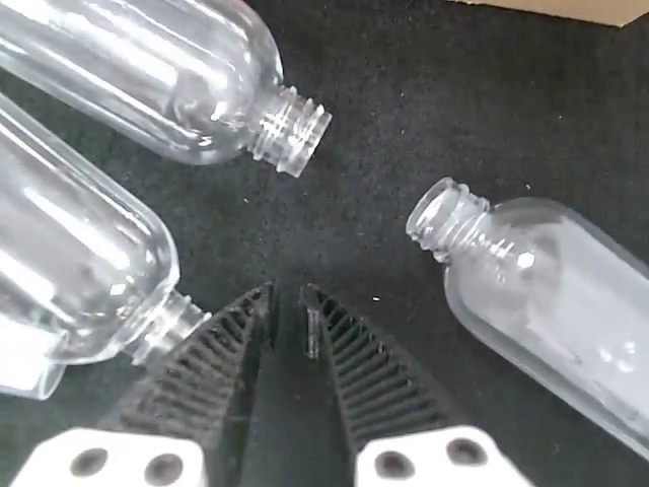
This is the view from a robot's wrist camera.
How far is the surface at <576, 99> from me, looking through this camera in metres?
0.145
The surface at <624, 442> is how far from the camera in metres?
0.140
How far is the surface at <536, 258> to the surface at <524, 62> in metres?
0.063
